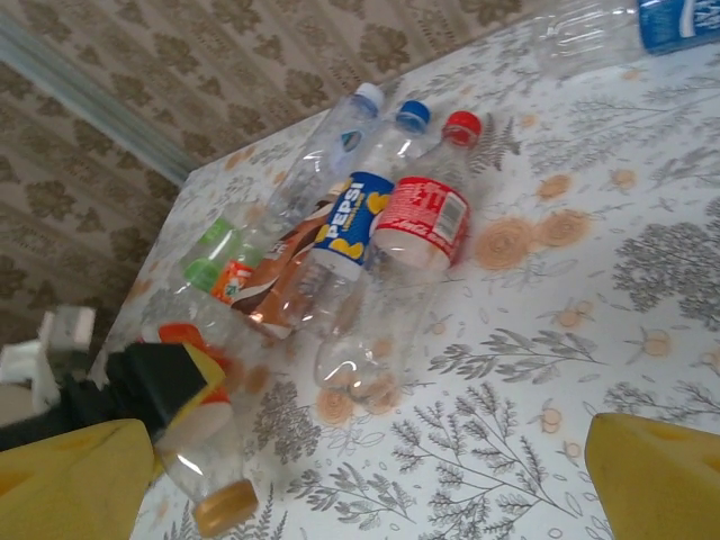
<question>If the arm reached for the image centre instead of the held bottle @ (186,433), which way would it be off from the held bottle @ (186,433), left or right?</question>
<answer>right</answer>
<question>Would the held bottle @ (186,433) survive a crop that discards everything to the right of the gripper?</question>
<answer>yes</answer>
